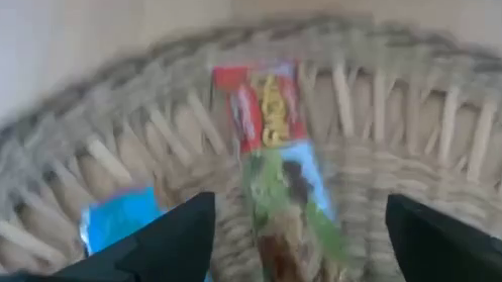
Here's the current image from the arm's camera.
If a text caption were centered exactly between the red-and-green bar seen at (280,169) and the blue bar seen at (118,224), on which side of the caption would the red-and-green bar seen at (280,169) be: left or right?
Right
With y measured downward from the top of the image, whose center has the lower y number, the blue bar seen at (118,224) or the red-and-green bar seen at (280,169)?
The red-and-green bar
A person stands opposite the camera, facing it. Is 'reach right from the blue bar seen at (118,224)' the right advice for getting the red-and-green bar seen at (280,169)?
No
